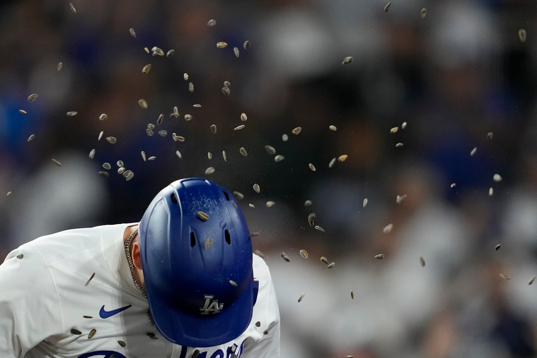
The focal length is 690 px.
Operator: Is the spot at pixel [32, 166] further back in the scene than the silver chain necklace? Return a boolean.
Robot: true
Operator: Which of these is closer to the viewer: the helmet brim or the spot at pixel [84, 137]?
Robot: the helmet brim
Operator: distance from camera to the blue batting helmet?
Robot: 110cm
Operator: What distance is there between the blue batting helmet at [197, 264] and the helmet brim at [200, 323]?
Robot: 11cm
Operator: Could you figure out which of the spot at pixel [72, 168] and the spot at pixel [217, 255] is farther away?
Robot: the spot at pixel [72, 168]
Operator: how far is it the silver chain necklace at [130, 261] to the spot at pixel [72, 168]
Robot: 46cm
